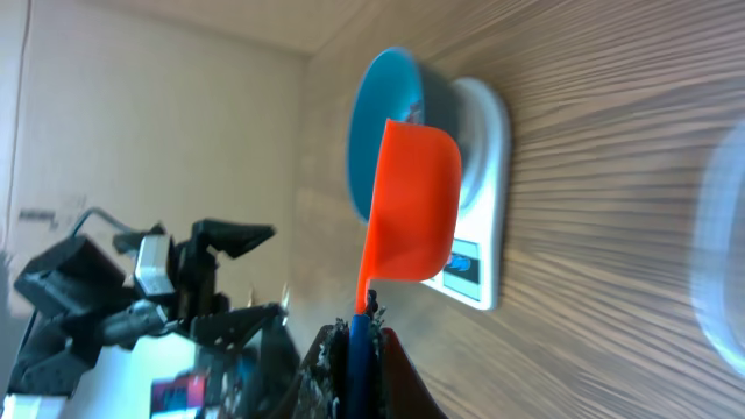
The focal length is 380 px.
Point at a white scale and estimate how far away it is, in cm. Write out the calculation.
Position in the image: (467, 281)
Endpoints: (459, 300), (478, 81)
Size in pixels = √((478 - 459)² + (300 - 81)²) = 220 px
Real size ≈ 21.2 cm
Distance = focal length · real size / size in pixels = 380 · 21.2 / 220 = 36.6 cm
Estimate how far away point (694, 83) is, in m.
0.214
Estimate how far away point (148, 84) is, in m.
0.916
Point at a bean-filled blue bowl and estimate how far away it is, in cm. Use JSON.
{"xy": [404, 93], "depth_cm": 41.6}
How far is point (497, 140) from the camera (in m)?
0.328
